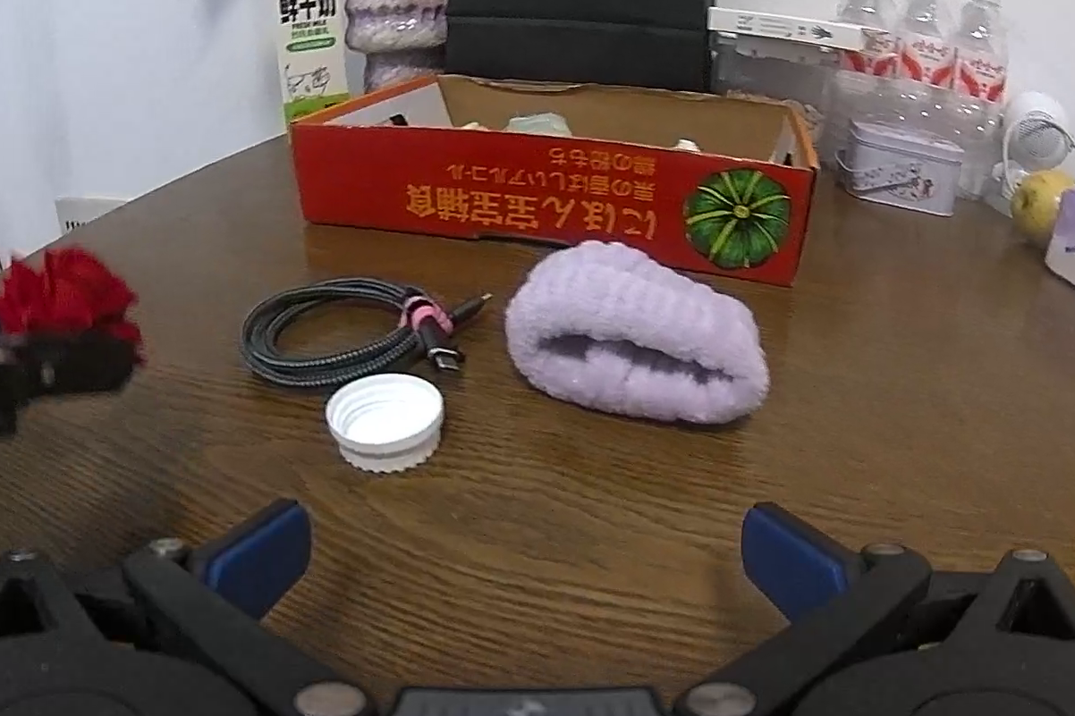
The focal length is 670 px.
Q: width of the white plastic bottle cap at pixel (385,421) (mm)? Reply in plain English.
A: Measured across, the white plastic bottle cap at pixel (385,421) comes to 41 millimetres.
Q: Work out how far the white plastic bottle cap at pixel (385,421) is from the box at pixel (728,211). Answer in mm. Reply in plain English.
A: Taking depth into account, the white plastic bottle cap at pixel (385,421) and the box at pixel (728,211) are 223 millimetres apart.
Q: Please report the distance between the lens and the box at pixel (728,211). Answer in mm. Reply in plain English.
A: In this image, the depth of the box at pixel (728,211) is roughly 347 millimetres.
